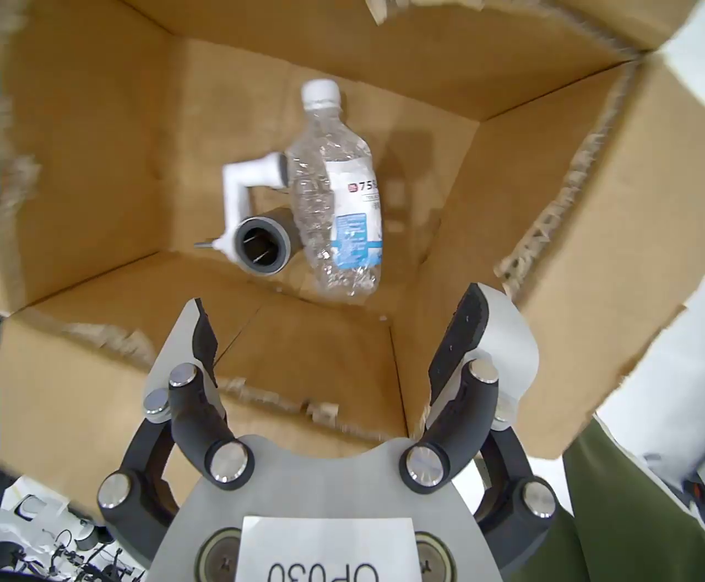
How much is the distance from the white crank handle at pixel 245,176 to the spot at 473,447?
Around 26cm, point to point.
So how far away from us is the grey tube at pixel 261,245 in this picture?
Around 23cm.
Is it the spot at 505,52 or the spot at 76,474 that's farther from the camera?
The spot at 76,474 is farther.
